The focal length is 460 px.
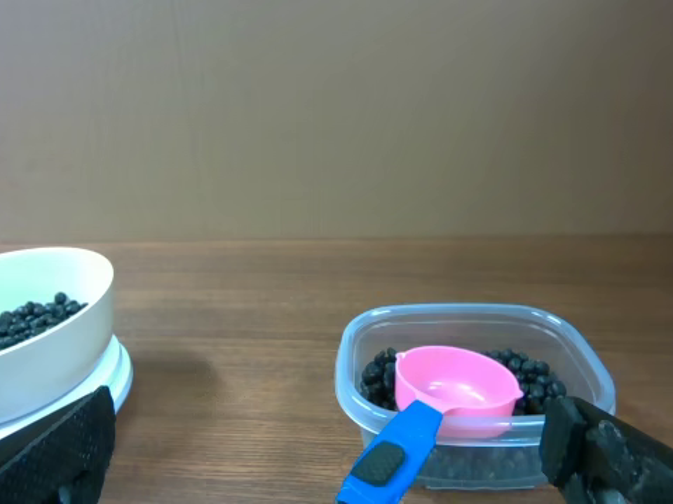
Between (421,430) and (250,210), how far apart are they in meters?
0.460

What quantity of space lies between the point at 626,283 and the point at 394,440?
1.342 feet

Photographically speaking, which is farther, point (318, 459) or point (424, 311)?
point (424, 311)

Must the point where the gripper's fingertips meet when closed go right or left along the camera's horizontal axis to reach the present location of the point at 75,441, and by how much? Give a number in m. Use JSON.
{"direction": "left", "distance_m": 0.047}

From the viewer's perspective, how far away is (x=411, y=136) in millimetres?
573

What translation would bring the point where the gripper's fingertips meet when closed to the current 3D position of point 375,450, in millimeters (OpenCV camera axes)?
(18, 56, 112)

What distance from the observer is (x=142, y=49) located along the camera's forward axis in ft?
1.792

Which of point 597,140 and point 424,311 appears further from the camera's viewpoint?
point 597,140

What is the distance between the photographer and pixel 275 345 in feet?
1.397

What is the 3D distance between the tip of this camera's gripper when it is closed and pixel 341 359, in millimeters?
200

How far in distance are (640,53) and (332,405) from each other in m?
0.522

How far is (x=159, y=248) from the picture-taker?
2.072ft

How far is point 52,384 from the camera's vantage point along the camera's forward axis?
0.970ft

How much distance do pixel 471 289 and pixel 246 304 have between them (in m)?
0.248

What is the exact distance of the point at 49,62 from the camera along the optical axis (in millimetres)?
558

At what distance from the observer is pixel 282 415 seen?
0.345m

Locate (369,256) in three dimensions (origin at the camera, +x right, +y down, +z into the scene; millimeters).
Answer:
(42, 6, 583)

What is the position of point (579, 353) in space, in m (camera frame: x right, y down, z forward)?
(0.157, 0.066, 0.292)

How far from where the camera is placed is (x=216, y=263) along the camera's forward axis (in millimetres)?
584

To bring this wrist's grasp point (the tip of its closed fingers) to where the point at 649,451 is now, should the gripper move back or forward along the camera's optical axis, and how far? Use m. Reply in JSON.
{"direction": "back", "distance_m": 0.026}

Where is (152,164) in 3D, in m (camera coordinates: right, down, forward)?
(-0.247, -0.118, 0.608)

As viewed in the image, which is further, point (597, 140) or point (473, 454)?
point (597, 140)

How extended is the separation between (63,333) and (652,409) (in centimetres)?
41.6

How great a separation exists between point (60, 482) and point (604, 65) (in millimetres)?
629

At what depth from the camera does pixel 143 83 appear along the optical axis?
1.848 feet

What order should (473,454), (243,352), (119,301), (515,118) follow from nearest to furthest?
(473,454) → (243,352) → (119,301) → (515,118)

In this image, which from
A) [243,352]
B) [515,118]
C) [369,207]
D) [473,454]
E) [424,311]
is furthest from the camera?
[369,207]
